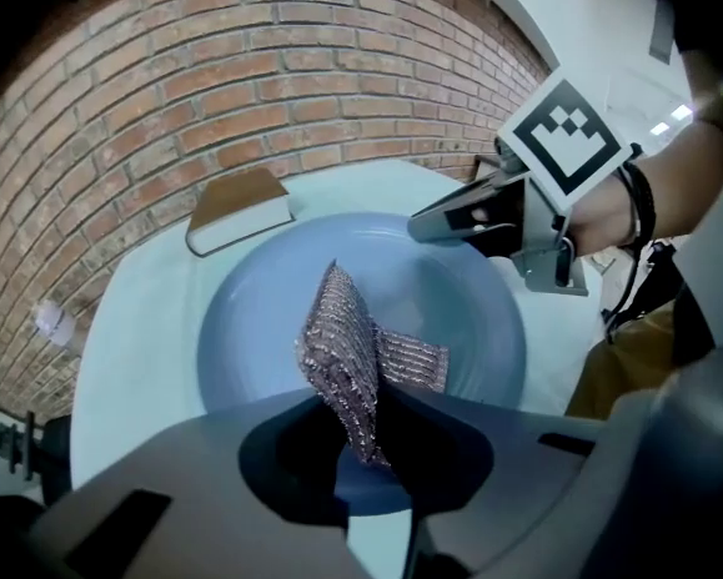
distance camera to the spot at pixel (521,361): 101 mm
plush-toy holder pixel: not visible
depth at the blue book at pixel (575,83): blue book not found
the spot at pixel (432,181) or the spot at pixel (205,267) farther away: the spot at pixel (432,181)
the spot at pixel (250,142) to the blue plate at pixel (462,312) depth separation: 158 mm
brown book (x, y): (239,207)
